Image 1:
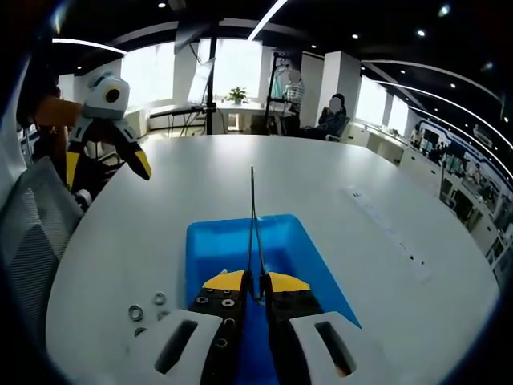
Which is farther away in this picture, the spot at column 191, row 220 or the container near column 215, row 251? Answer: I think the spot at column 191, row 220.
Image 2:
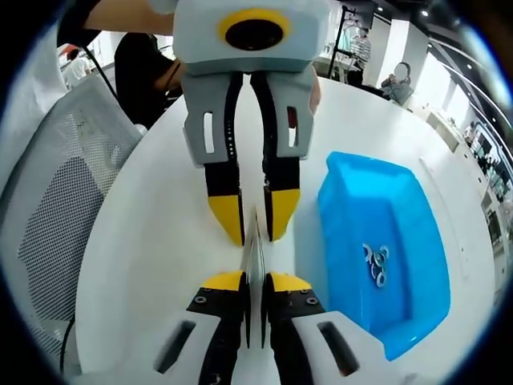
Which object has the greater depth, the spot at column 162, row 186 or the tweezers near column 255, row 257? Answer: Farther: the spot at column 162, row 186
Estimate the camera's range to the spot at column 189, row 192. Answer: 16.3 cm, roughly.
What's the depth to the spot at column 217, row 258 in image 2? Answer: About 12.7 cm.
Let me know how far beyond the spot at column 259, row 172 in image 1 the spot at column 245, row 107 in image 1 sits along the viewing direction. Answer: I'd say 176.2 cm.
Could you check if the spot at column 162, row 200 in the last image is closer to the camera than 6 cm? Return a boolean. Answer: false
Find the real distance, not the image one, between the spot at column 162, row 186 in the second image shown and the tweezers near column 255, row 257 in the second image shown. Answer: I get 12.3 cm.
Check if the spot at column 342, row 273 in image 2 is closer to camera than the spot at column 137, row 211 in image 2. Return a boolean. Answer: true
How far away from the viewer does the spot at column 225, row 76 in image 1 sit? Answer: The depth is 308.1 cm.
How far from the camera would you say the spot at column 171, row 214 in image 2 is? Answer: Its depth is about 14.7 cm.
